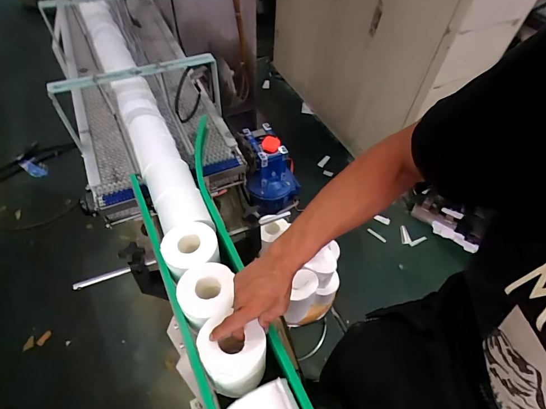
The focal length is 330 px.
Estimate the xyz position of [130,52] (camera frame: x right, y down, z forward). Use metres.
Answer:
(-0.468, -0.499, 1.083)

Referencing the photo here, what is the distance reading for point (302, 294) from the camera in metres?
0.82

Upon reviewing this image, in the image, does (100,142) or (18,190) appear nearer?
(100,142)

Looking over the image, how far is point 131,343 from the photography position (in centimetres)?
128.3

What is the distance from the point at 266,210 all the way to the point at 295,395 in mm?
613

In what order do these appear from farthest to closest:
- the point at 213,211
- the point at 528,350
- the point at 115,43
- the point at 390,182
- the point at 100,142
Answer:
the point at 115,43 → the point at 100,142 → the point at 213,211 → the point at 390,182 → the point at 528,350

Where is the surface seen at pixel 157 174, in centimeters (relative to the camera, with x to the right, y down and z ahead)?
(-26.7, -7.0, 75.7)

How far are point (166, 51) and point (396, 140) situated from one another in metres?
1.03

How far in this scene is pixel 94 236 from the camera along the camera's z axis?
5.038ft

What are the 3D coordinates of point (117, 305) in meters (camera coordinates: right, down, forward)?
(-0.633, 0.415, 1.339)

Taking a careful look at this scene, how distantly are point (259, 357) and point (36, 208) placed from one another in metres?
1.62

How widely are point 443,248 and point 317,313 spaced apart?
946 mm

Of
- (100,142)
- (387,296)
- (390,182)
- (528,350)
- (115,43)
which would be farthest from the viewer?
(387,296)

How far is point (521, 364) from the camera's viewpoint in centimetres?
22.7

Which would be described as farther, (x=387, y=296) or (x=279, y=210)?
(x=387, y=296)

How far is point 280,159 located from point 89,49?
0.82m

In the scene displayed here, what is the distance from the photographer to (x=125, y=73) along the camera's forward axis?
0.80 m

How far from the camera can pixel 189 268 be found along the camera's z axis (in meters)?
0.59

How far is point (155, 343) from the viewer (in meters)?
1.29

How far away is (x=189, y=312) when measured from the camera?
21.24 inches

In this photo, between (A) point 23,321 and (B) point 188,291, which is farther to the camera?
(A) point 23,321

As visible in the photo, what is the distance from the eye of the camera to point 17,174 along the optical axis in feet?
5.55

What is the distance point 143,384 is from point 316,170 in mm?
1327
